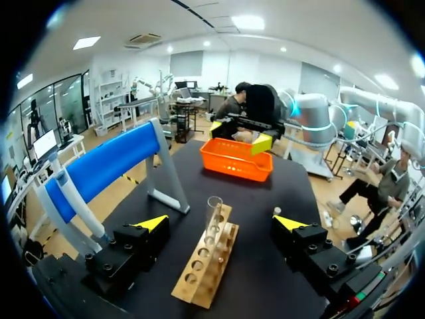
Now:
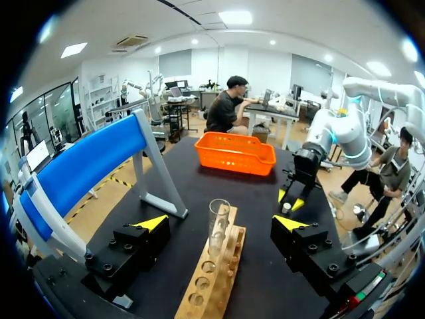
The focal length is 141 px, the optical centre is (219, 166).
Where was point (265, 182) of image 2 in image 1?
[263, 187]
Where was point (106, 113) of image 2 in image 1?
[115, 108]
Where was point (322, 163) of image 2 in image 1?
[322, 173]
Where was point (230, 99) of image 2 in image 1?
[237, 104]
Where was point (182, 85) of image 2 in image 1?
[192, 85]
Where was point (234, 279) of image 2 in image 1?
[224, 268]
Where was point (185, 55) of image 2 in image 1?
[197, 56]
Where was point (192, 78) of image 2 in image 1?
[202, 79]
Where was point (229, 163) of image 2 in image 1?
[230, 168]
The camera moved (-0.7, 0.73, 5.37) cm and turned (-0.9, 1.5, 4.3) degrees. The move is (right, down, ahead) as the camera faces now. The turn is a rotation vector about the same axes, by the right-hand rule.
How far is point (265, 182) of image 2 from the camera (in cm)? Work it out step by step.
In image 1: (263, 187)
Lens distortion: small
With the camera's turn undone = (263, 187) rotated by (0.9, -1.5, -4.3) degrees = (260, 181)
Parallax in x = 260 − 265 = -5 px, too small to triangulate
Depth ≈ 47.5 cm
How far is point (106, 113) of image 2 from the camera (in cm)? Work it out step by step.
In image 1: (115, 108)
Lens distortion: too large to triangulate
Depth ≈ 237.0 cm
